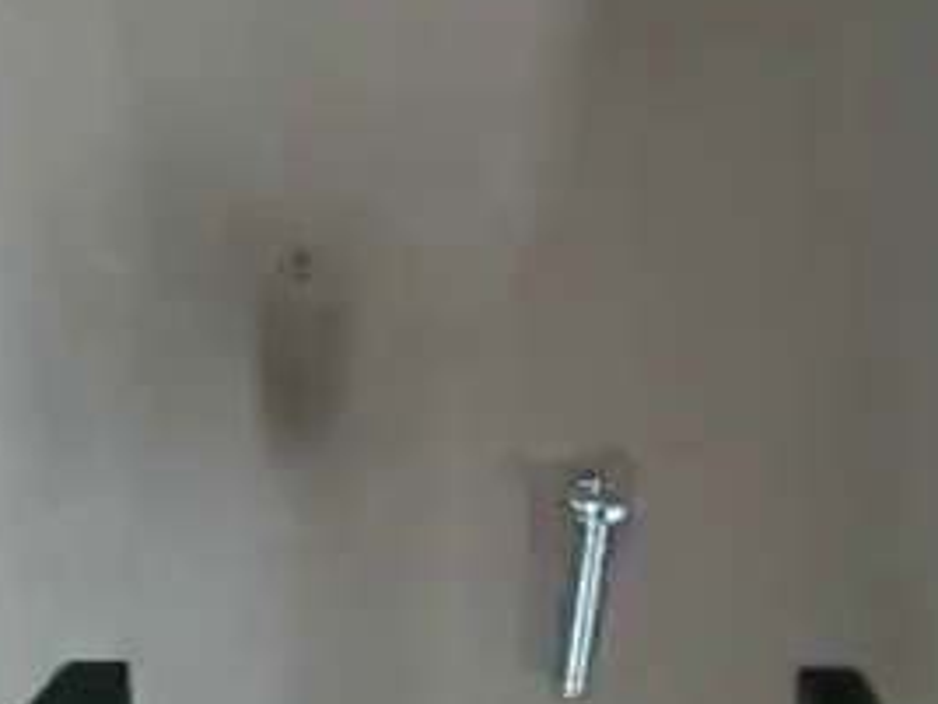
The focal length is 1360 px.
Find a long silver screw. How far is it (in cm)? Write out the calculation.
Pixel: (600, 506)
Opposite edges: (560, 652), (607, 480)
Span in pixels = √((607 − 560)² + (652 − 480)²) = 178 px
Real span ≈ 2.7 cm
Distance from the camera = focal length × real span / span in pixels = 1360 × 2.7 / 178 = 20.6 cm
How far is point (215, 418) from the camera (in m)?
0.19
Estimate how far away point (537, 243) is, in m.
0.19
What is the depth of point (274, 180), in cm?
18.4
